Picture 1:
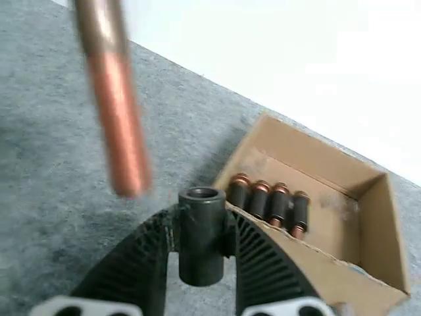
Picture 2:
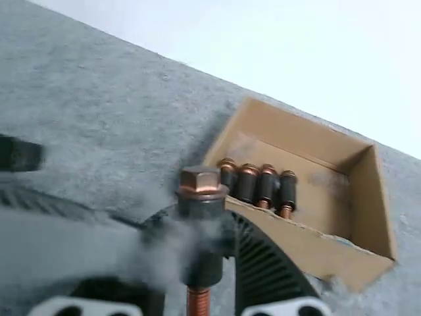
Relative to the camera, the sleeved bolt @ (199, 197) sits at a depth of 9.9 cm.
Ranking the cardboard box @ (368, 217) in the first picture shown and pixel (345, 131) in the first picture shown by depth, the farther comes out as pixel (345, 131) in the first picture shown.
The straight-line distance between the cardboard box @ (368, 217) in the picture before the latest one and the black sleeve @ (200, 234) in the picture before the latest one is 24.7 cm.
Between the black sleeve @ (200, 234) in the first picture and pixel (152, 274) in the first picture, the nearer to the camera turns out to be pixel (152, 274) in the first picture.
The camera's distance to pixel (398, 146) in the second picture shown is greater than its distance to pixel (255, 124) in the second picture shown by 9.3 cm.
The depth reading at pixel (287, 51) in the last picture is 41.4 cm.
